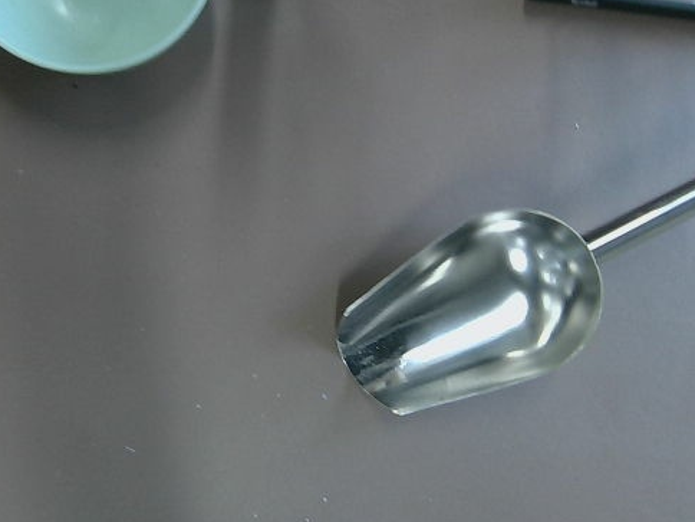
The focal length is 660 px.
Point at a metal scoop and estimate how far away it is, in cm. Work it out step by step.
Location: (496, 304)
Edge pixels: (526, 210), (569, 356)
Size in pixels = √((569 − 526)² + (356 − 210)²) = 152 px
Actual size ≈ 8.7 cm
Distance from the camera = focal length × actual size / size in pixels = 660 × 8.7 / 152 = 37.8 cm
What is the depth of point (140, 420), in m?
0.393
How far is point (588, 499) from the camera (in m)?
0.417
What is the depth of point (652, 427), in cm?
41.8
